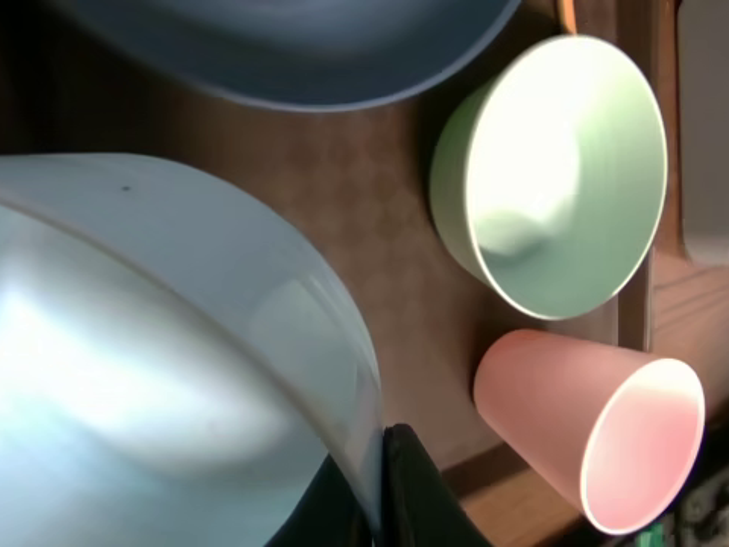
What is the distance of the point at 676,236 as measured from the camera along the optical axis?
32.2 centimetres

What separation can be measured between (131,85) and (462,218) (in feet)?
0.431

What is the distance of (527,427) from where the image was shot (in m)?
0.217

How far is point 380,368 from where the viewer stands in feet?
0.776

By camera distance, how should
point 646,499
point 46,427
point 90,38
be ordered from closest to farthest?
point 46,427 → point 90,38 → point 646,499

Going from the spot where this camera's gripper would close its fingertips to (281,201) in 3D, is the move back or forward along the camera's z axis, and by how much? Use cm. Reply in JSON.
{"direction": "forward", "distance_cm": 10.8}

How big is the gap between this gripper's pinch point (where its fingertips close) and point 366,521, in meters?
0.029

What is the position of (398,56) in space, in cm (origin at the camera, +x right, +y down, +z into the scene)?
(1.3, -7.9, 18.0)

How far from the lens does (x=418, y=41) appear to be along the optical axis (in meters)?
0.183

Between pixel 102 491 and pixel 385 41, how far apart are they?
0.576 ft

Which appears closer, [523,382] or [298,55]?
[298,55]

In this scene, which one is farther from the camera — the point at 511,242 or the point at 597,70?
the point at 511,242

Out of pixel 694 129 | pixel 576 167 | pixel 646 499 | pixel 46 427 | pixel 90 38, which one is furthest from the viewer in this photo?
pixel 694 129

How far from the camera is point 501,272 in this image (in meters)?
0.241

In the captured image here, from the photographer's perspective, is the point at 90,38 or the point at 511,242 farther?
the point at 511,242

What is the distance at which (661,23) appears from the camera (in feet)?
0.929

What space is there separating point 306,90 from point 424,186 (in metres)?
0.086

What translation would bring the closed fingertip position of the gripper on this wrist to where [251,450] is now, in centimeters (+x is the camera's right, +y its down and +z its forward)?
(-3.2, 1.5, 4.1)

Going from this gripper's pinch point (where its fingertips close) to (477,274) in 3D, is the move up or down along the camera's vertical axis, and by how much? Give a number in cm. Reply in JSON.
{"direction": "up", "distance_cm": 3.4}

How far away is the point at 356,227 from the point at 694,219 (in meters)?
0.234

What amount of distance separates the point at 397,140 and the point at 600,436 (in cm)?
17.0

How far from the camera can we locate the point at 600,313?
0.300 meters

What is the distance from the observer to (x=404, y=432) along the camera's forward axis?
88 millimetres

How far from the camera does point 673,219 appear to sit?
0.318 m

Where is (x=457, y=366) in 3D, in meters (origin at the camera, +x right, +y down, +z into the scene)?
(0.049, 0.049, 0.258)

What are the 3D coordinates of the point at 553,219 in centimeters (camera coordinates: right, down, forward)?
(10.1, -2.9, 26.0)

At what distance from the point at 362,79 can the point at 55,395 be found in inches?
5.26
